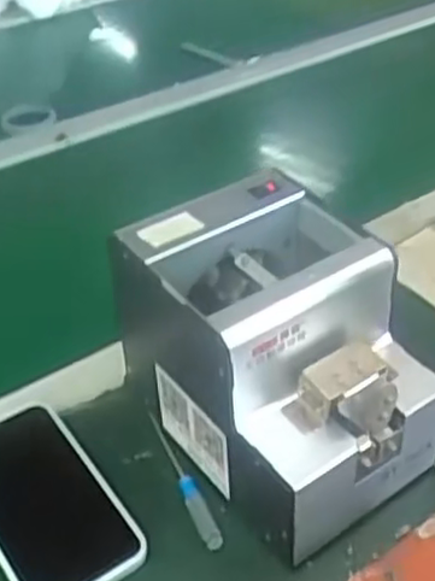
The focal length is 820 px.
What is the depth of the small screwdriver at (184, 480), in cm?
52.6
